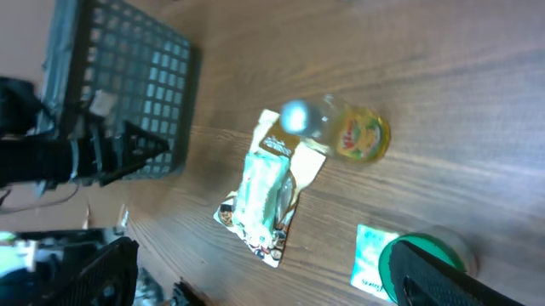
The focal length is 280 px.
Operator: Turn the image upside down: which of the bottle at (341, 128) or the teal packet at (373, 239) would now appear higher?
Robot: the teal packet
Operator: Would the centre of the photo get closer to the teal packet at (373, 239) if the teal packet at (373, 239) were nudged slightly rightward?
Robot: no
